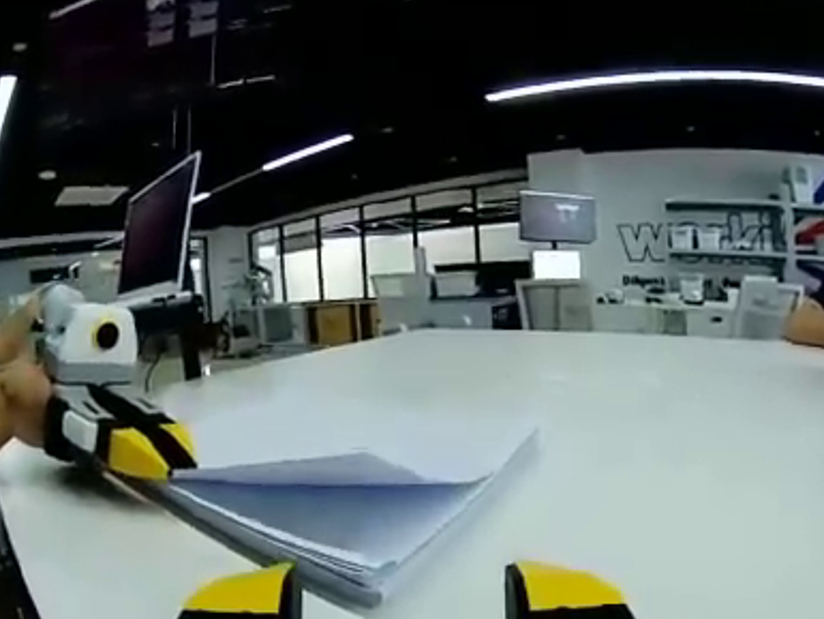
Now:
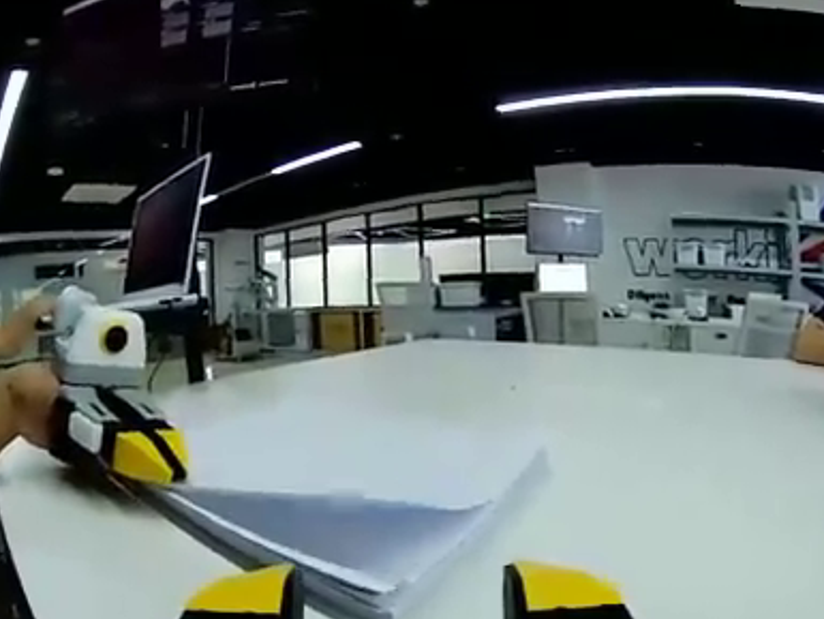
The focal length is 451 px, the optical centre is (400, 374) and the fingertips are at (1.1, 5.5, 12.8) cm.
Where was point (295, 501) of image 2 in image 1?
[291, 487]
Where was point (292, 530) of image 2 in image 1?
[287, 516]
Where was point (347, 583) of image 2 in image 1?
[338, 563]
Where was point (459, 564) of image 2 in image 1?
[451, 544]
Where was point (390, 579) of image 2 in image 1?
[381, 558]
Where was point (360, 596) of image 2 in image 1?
[351, 576]
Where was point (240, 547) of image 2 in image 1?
[239, 536]
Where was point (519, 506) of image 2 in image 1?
[511, 485]
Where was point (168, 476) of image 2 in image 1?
[164, 471]
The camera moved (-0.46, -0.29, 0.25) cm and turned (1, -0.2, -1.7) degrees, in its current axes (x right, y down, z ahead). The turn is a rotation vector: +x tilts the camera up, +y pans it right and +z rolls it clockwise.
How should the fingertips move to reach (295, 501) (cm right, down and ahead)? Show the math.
In image 1: (291, 487)
Lens distortion: small
Corrected for the turn = (291, 487) rotated by (-1, 0.2, 1.7) degrees = (289, 492)
Parallax in y = 492 - 501 = -9 px, too small to triangulate
Depth by eye ≈ 25.9 cm
Right of the camera ≈ -6.3 cm
Down from the camera ≈ 7.6 cm
From the fingertips = (right, down, depth) - fingertips = (-6.3, 7.6, 25.9) - (1.1, 5.5, 12.8) = (-7.4, 2.1, 13.1) cm
If I closed now, would that point be between the fingertips? no
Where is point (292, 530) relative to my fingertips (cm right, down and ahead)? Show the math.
In image 1: (287, 516)
Lens distortion: small
Corrected for the turn = (287, 516) rotated by (-1, 0.2, 1.7) degrees = (284, 521)
Parallax in y = 521 - 530 = -9 px, too small to triangulate
Depth by eye ≈ 21.8 cm
Right of the camera ≈ -5.6 cm
Down from the camera ≈ 8.0 cm
From the fingertips = (right, down, depth) - fingertips = (-5.6, 8.0, 21.8) - (1.1, 5.5, 12.8) = (-6.7, 2.5, 9.0) cm
If I closed now, would that point be between the fingertips? no
